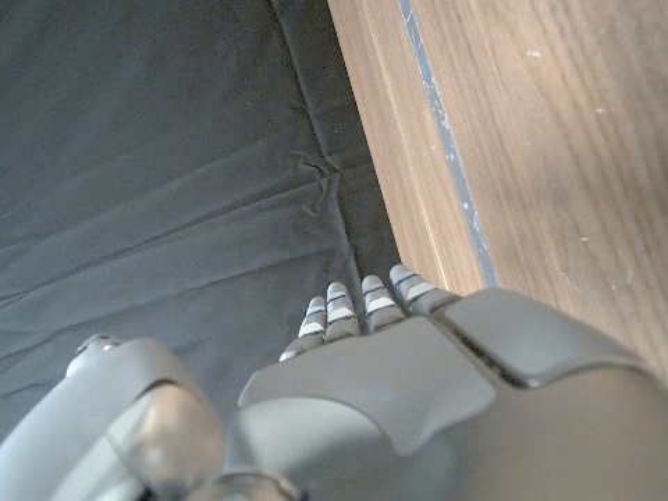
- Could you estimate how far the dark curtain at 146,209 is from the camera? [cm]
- It's 53.6 centimeters away.
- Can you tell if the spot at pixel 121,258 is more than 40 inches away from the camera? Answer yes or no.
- No
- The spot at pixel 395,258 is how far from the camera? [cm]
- 51.7 centimeters or so.
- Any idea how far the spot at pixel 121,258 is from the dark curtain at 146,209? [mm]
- About 96 millimeters.
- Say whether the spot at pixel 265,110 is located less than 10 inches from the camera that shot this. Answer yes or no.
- No
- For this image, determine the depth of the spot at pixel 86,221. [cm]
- Roughly 53.7 centimeters from the viewpoint.
